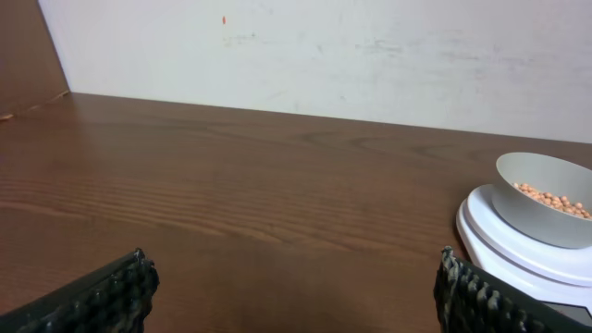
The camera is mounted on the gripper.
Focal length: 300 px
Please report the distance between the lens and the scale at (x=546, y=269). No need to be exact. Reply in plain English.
From where the picture was taken, the scale is about 0.27 m away.
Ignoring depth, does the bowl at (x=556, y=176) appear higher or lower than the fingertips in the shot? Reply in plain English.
In the shot, the bowl at (x=556, y=176) appears higher than the fingertips.
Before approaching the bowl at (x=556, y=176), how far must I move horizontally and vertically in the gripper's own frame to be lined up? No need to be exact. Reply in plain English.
To center the bowl at (x=556, y=176) on the tool axis, the gripper moves 0.30 m right and 0.09 m down.
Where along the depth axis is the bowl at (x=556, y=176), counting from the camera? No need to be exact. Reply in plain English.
The distance from the camera to the bowl is 0.34 m.
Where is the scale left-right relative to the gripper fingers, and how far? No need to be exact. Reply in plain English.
Relative to the jaws, the side-to-side position of the scale is 0.23 m right.
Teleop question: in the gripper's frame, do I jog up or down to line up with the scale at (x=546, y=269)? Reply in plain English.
In the end effector's frame, the vertical direction toward the scale at (x=546, y=269) is down.
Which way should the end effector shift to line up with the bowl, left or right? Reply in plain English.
Relative to my fingers, the bowl is on my right.
